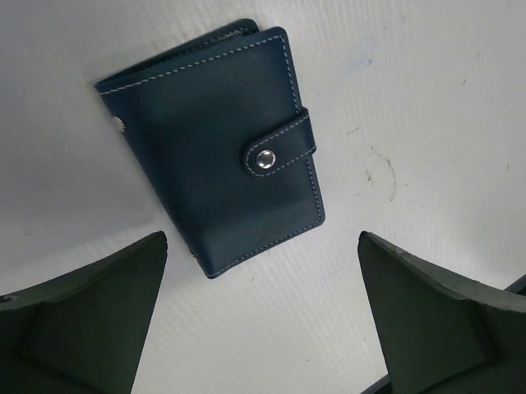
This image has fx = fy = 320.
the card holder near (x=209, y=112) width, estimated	7.8 centimeters
